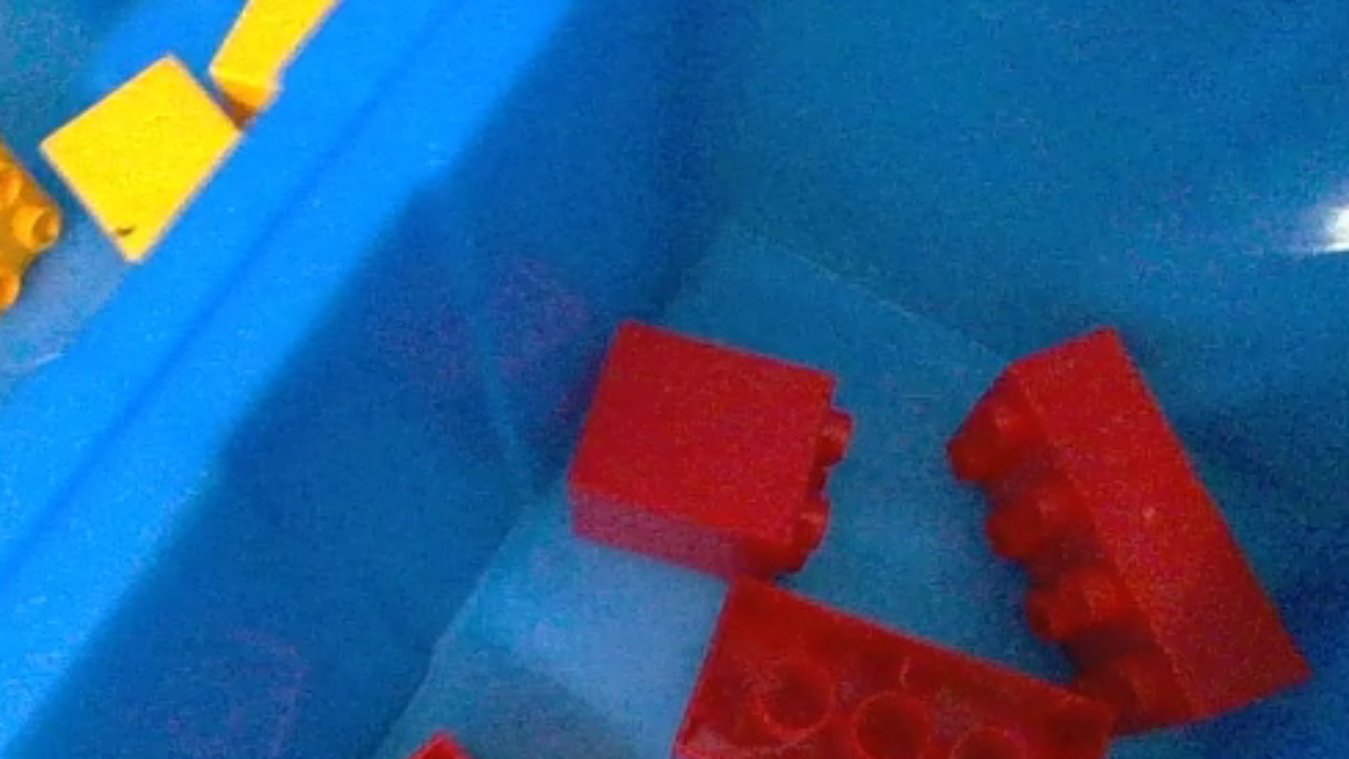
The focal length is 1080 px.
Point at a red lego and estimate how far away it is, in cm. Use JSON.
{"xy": [1162, 614], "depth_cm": 16.6}
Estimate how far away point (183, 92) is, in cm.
21.0
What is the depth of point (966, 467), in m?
0.197
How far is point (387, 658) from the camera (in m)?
0.179
